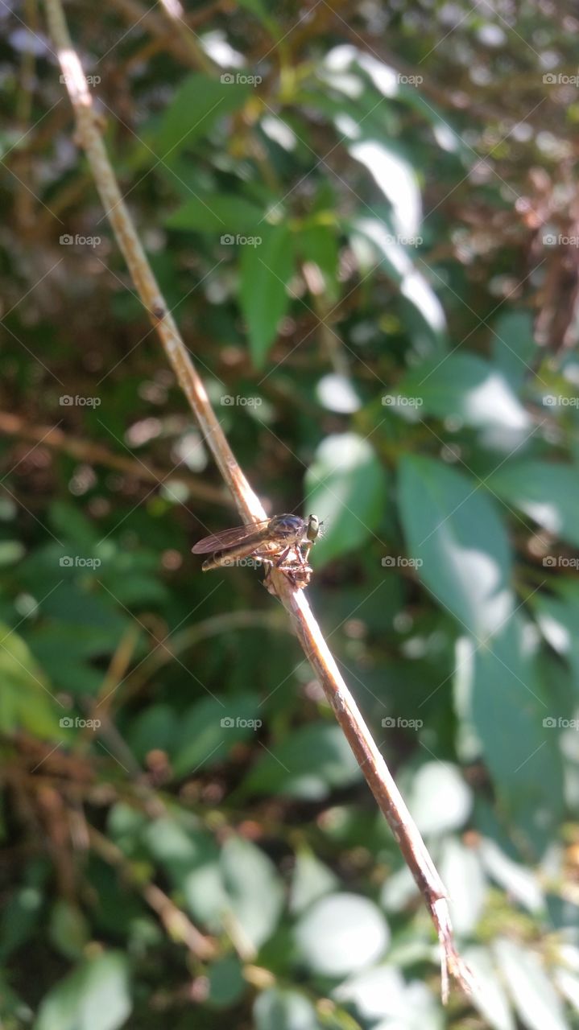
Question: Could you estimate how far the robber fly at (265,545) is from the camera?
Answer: 17 cm.

